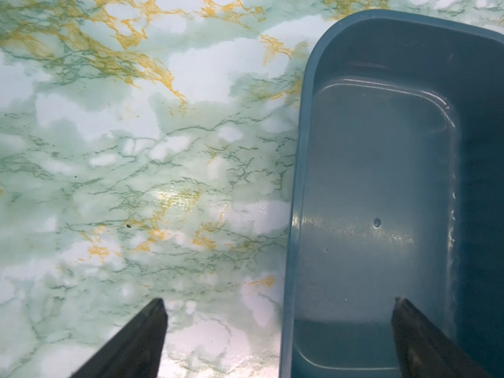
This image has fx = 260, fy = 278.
the teal container seen at (425, 203) along-axis distance ahead of gripper ... 11.6 centimetres
the teal container seen at (425, 203) left/right from fingers ... right: 12.6 centimetres
